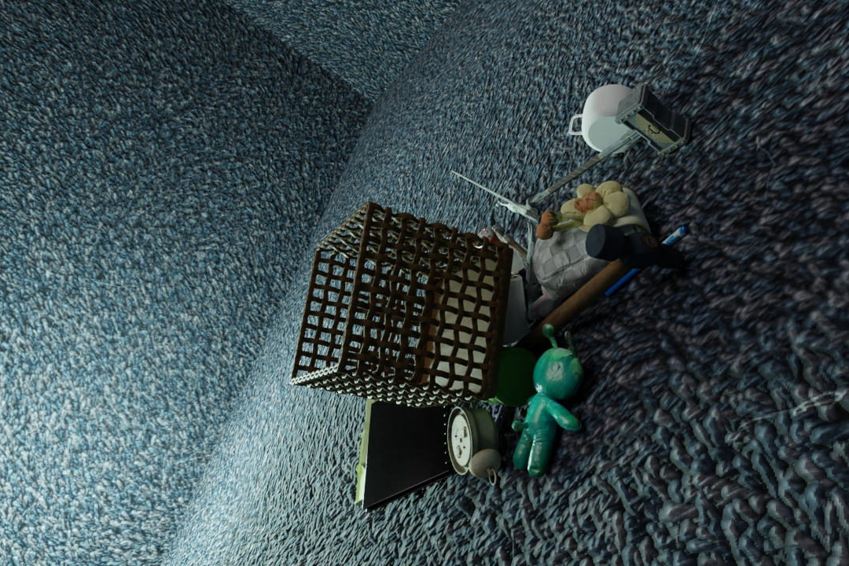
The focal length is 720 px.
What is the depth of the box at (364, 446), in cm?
135.8
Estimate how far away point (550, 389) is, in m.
0.889
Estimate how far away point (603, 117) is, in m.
1.102
